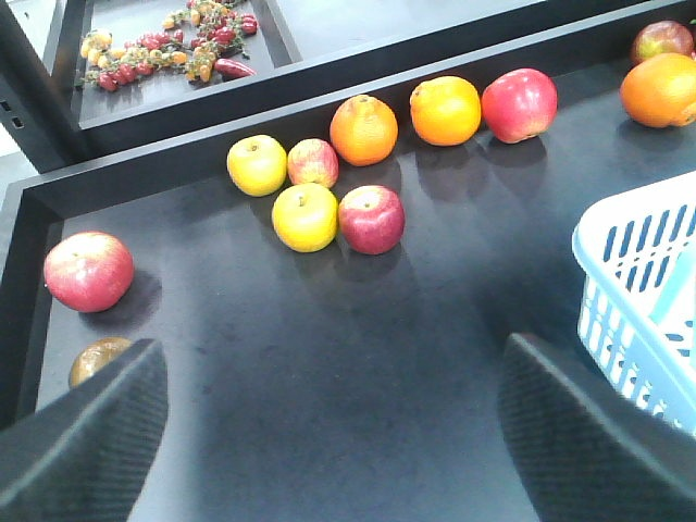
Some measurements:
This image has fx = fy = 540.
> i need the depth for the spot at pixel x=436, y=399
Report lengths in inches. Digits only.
20.2
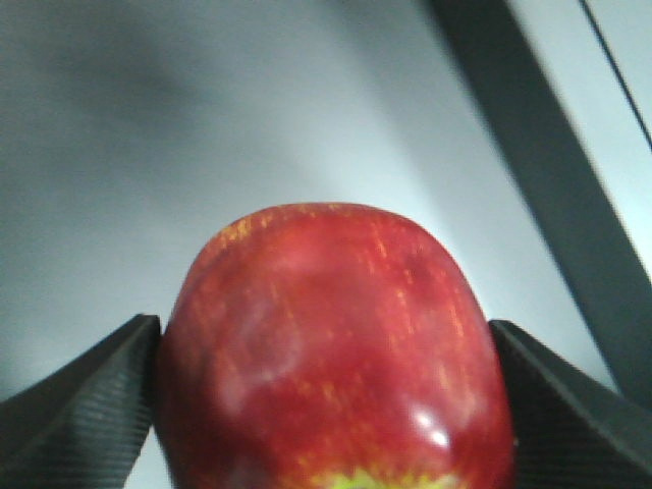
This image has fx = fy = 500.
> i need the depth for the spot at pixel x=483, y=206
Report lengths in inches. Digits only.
11.6
